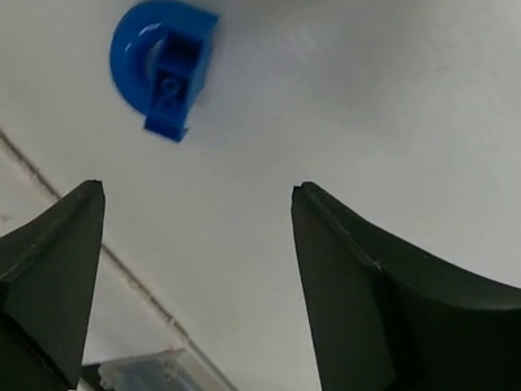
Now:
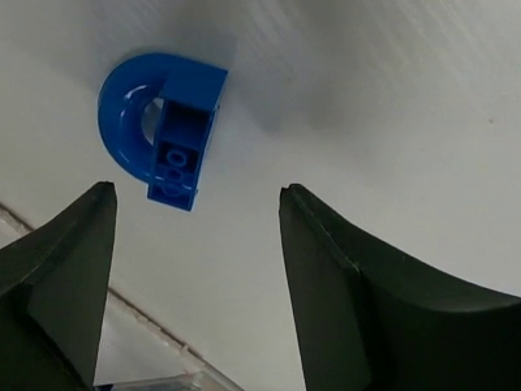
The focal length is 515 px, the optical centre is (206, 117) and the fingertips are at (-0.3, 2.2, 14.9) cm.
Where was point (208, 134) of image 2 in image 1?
[199, 65]
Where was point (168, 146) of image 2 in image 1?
[163, 76]
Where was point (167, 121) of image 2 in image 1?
[165, 52]
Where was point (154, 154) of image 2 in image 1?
[151, 87]
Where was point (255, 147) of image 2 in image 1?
[252, 94]
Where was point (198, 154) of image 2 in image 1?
[188, 82]
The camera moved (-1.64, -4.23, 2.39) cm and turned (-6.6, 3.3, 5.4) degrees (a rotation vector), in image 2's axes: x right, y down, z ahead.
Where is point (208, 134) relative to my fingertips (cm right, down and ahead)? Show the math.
In image 1: (199, 65)
Lens distortion: small
Without the rotation = (199, 65) rotated by (6.6, -3.3, -5.4) degrees = (161, 6)
Shift in y = 6 - 134 = -128 px
Pixels from centre = 6 - 117 = -111 px
Depth = (focal length * move down - pixels from centre * move ahead) / shift = (515 * (-4.23) - (-111) * 2.39) / (-128) = (-2178.45 - (-265.29)) / (-128) = -1913.16 / (-128) = 14.9 cm
Right of the camera = (x - centre x) * depth / focal length = (208 - 206) * 14.9 / 515 = 0.1 cm
Down from the camera = (y - centre y) * depth / focal length = (134 - 117) * 14.9 / 515 = 0.5 cm
Offset = (right, down, depth) - fingertips = (0.1, 0.5, 14.9) - (-0.3, 2.2, 14.9) = (0.4, -1.7, 0.0) cm
Between the fingers? maybe
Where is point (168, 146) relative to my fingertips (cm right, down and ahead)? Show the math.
In image 1: (163, 76)
Lens distortion: small
Without the rotation = (163, 76) rotated by (6.6, -3.3, -5.4) degrees = (125, 21)
Shift in y = 21 - 146 = -125 px
Pixels from centre = 21 - 117 = -96 px
Depth = (focal length * move down - pixels from centre * move ahead) / shift = (515 * (-4.23) - (-96) * 2.39) / (-125) = (-2178.45 - (-229.44)) / (-125) = -1949.01 / (-125) = 15.6 cm
Right of the camera = (x - centre x) * depth / focal length = (168 - 206) * 15.6 / 515 = -1.2 cm
Down from the camera = (y - centre y) * depth / focal length = (146 - 117) * 15.6 / 515 = 0.9 cm
Offset = (right, down, depth) - fingertips = (-1.2, 0.9, 15.6) - (-0.3, 2.2, 14.9) = (-0.9, -1.3, 0.7) cm
Between the fingers? maybe
